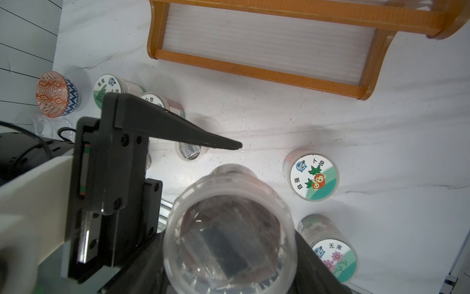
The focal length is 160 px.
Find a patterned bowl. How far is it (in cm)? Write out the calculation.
Pixel: (57, 97)
Edges: (39, 80), (71, 112)
Span in pixels = sqrt((71 - 39)^2 + (112 - 80)^2) = 45 px
True span: about 12.6 cm
Distance from the camera = focal length * true span / span in pixels = 160 * 12.6 / 45 = 44.8 cm
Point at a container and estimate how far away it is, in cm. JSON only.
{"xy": [311, 170], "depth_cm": 28.9}
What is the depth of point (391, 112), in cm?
33.2
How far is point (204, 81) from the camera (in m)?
0.411
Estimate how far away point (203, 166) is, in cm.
42.3
